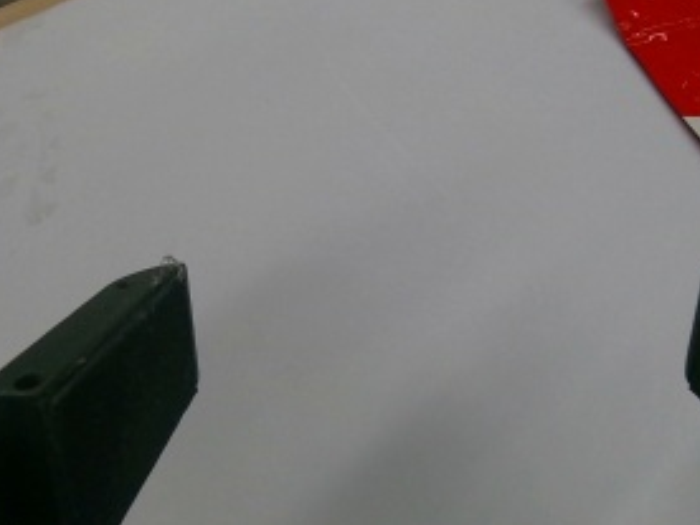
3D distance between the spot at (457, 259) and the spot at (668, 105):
10.9 cm
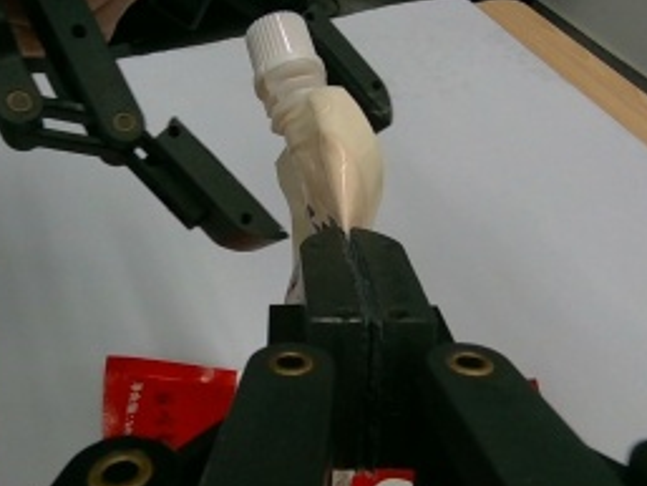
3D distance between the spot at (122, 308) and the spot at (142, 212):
7.5 cm
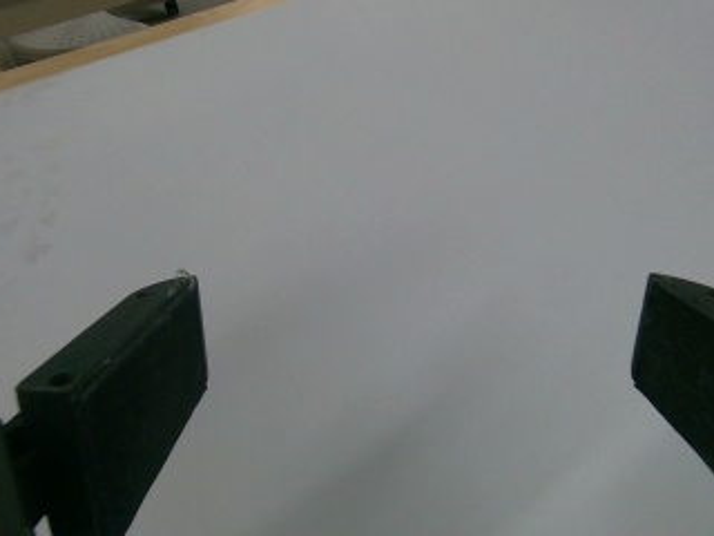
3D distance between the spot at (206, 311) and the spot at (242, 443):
5.9 cm
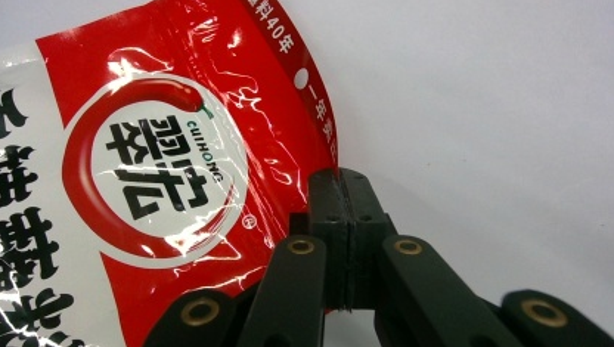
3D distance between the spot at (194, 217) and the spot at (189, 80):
6.1 cm
